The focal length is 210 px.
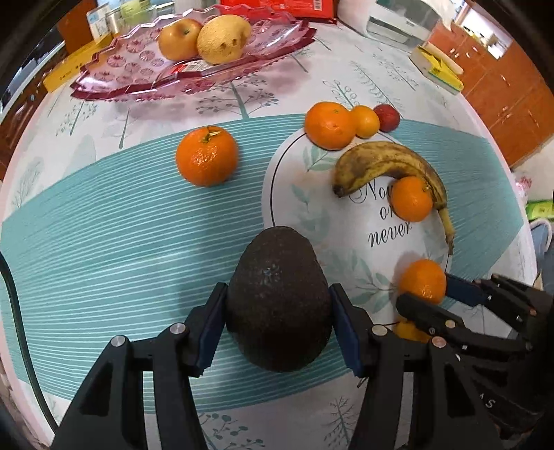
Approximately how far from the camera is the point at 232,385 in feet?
0.381

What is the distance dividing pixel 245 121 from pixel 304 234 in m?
0.119

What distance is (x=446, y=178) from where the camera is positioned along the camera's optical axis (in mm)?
199

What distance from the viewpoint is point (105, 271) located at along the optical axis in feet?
0.407

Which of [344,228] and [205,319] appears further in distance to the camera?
[344,228]

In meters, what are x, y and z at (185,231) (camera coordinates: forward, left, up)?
(0.142, 0.064, 0.002)

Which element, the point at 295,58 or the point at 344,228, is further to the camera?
the point at 295,58

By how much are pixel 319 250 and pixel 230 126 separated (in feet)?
0.439

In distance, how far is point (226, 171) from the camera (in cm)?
13.8

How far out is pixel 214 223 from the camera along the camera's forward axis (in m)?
0.147

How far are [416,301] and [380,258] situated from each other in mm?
49

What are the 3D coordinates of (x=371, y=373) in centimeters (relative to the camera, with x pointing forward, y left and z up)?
(6.0, -3.5, -5.1)

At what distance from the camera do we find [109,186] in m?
0.143

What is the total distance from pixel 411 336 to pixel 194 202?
0.188m

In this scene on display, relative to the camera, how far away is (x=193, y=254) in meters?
0.139

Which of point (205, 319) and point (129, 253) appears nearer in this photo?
point (205, 319)

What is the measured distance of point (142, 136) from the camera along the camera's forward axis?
0.528 feet

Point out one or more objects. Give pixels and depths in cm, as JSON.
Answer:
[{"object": "dark avocado", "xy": [277, 298], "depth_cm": 8.8}]
